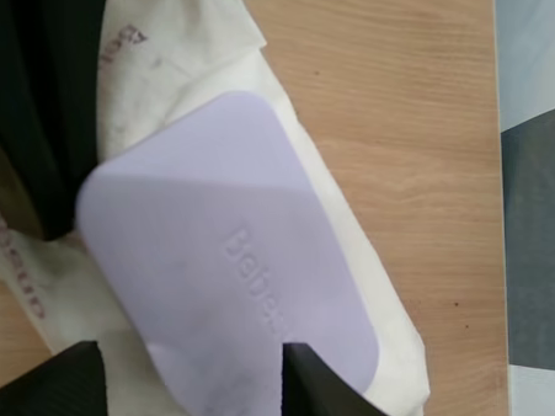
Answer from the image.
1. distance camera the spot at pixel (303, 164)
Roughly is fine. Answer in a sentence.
In camera coordinates, the spot at pixel (303, 164) has a depth of 6 in.
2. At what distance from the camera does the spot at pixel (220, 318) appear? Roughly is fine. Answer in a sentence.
The spot at pixel (220, 318) has a depth from the camera of 5 in.
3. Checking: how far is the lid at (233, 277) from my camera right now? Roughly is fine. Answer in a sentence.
Relative to the camera, the lid at (233, 277) sits at a depth of 5 in.
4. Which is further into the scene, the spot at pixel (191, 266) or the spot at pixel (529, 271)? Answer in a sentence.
Ranking the spot at pixel (191, 266) and the spot at pixel (529, 271) by depth, the farther comes out as the spot at pixel (529, 271).
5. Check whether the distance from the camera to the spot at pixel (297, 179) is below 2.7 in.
No
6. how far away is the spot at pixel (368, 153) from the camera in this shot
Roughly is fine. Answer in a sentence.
Along the camera's viewing axis, the spot at pixel (368, 153) is 10 in out.
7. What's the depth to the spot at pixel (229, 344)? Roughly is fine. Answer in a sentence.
The estimated depth of the spot at pixel (229, 344) from the camera is 5 in.
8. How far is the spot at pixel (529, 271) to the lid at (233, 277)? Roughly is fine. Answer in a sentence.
The estimated distance from the lid at (233, 277) to the spot at pixel (529, 271) is 9 in.
